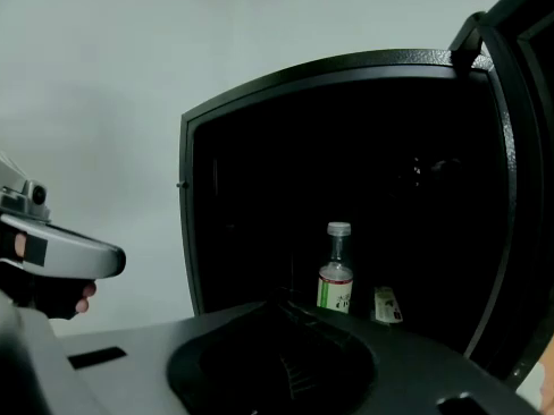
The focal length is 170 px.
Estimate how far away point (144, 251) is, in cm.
45.4
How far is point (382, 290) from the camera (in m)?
0.293
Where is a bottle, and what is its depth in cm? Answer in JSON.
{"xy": [336, 271], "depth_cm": 28.1}
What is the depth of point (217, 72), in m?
0.547
